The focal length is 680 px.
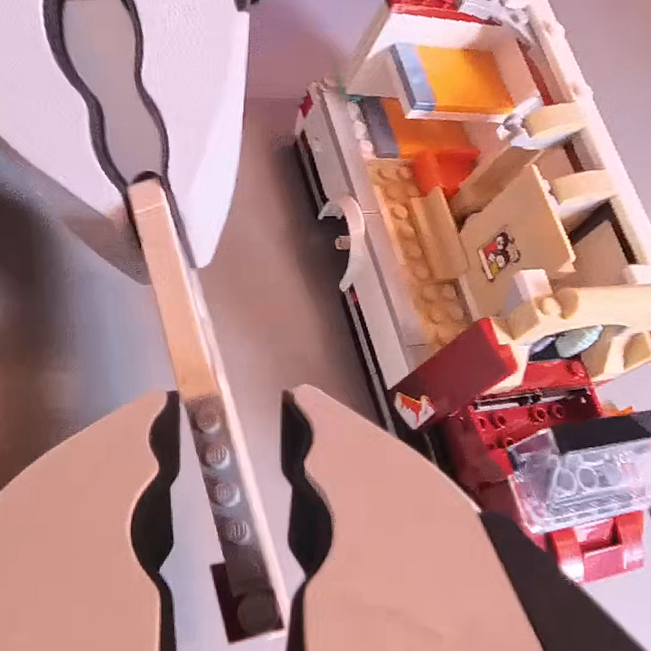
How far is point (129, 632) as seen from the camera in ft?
0.226

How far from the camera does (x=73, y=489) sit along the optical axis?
92 mm

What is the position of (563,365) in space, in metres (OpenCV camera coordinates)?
(0.069, 0.015, 0.218)

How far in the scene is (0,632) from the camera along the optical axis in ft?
0.220

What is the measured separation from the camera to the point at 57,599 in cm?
7.2

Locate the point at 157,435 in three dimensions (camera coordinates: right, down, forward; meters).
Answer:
(-0.028, 0.019, 0.108)

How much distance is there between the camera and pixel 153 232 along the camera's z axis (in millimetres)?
155

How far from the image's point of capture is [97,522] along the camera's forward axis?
86 mm

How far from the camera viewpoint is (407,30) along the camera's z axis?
0.243 metres

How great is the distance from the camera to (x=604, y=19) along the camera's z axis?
0.416 metres

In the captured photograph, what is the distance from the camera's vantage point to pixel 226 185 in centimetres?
17.0
